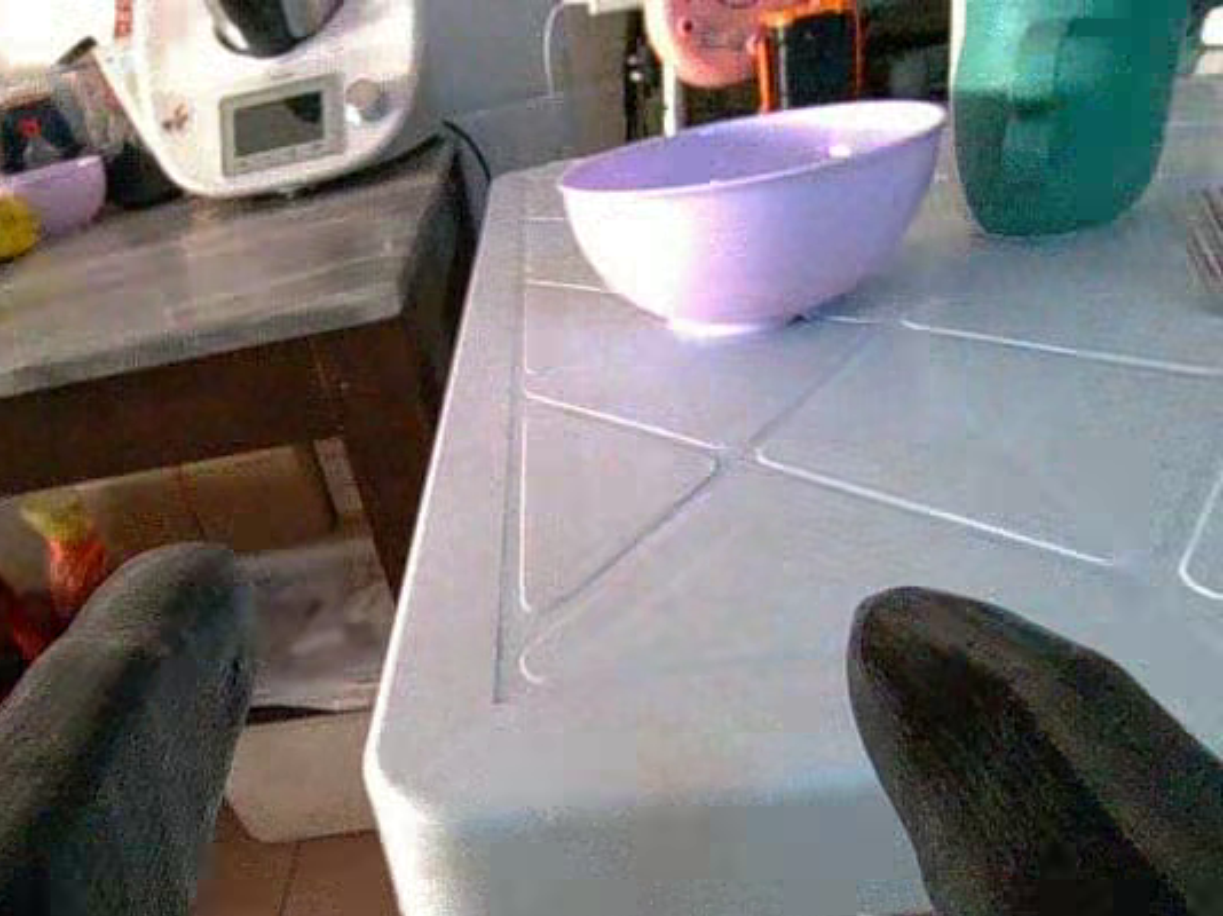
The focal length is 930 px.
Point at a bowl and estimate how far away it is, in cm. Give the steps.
Location: (727, 227)
Opposite edges: (588, 257), (927, 189)
Size in the image = √((927 - 588)² + (257 - 189)²) = 346 px
True size ≈ 12.0 cm
Depth = focal length · true size / size in the image = 930 · 12.0 / 346 = 32.3 cm
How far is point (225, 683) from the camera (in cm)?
8.9
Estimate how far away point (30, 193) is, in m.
0.96
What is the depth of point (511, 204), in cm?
66.2
